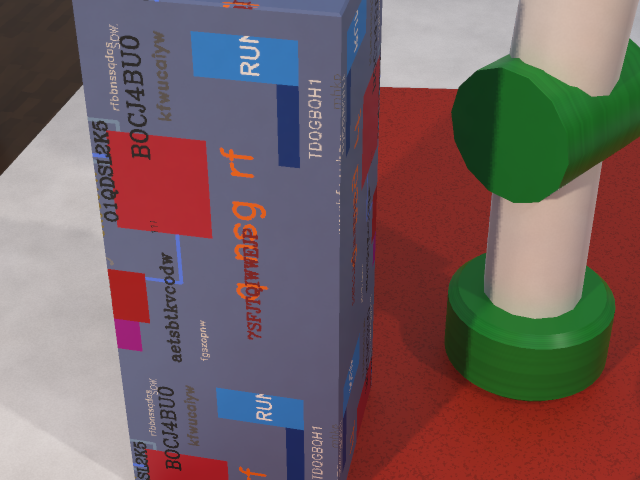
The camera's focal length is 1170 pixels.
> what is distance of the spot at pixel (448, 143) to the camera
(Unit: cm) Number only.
65.4
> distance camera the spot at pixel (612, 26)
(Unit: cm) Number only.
39.7
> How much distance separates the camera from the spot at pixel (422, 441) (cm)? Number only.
46.2
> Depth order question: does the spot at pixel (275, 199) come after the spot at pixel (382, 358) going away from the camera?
no
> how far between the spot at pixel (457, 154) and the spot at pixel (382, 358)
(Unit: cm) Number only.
17.8
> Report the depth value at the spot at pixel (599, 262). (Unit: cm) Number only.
56.0
